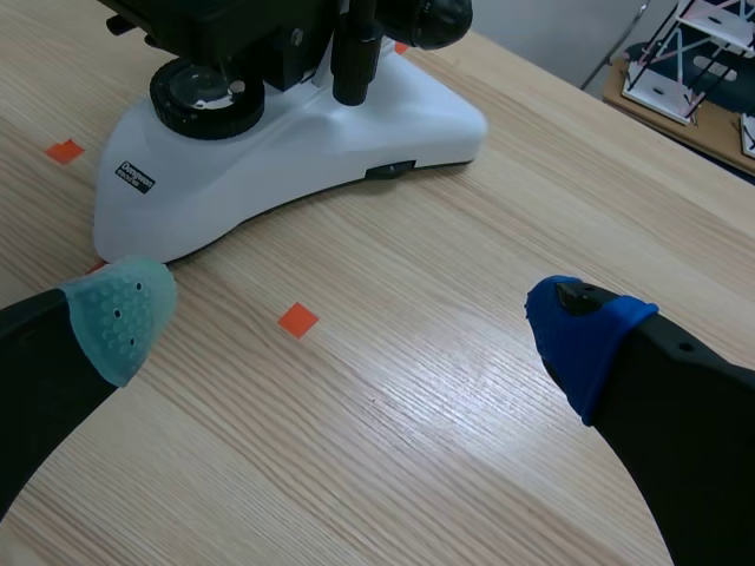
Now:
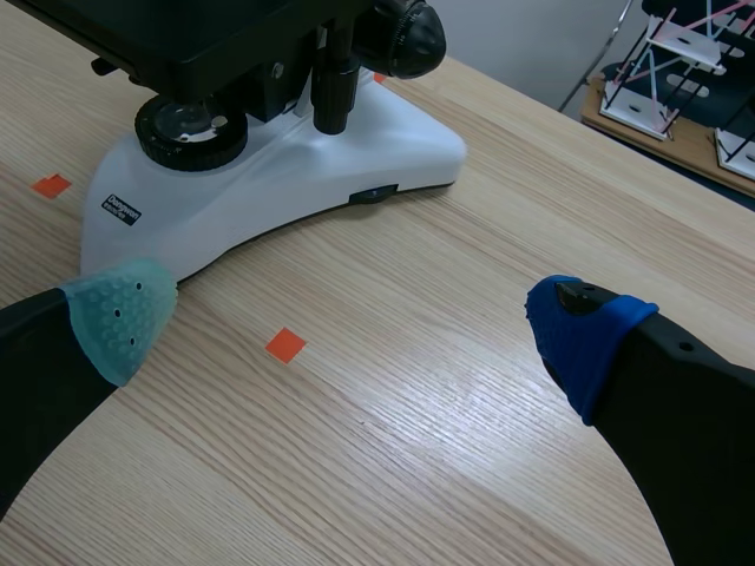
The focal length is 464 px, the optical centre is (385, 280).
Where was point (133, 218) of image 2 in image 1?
[147, 186]
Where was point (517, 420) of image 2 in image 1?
[529, 403]
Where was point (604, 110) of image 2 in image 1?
[626, 91]
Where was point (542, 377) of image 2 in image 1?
hidden
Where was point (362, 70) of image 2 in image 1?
[385, 38]
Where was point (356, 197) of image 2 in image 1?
[373, 172]
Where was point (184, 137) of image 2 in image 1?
[200, 104]
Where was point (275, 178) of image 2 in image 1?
[291, 150]
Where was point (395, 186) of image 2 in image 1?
[413, 162]
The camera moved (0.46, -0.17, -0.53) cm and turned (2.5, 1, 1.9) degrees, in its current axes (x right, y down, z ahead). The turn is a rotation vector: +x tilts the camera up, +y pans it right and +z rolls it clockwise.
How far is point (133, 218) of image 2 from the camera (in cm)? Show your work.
In image 1: (147, 186)
Lens distortion: small
Without the rotation = (147, 186) rotated by (-2.5, -1, -1.9) degrees = (136, 214)
Parallax in y = 214 - 218 = -4 px, too small to triangulate
Estimated depth: about 27.0 cm
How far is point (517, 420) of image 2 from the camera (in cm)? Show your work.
In image 1: (529, 403)
Lens distortion: small
Without the rotation = (529, 403) rotated by (-2.5, -1, -1.9) degrees = (526, 419)
Parallax in x = 526 - 517 = 9 px, too small to triangulate
Estimated depth: about 30.9 cm
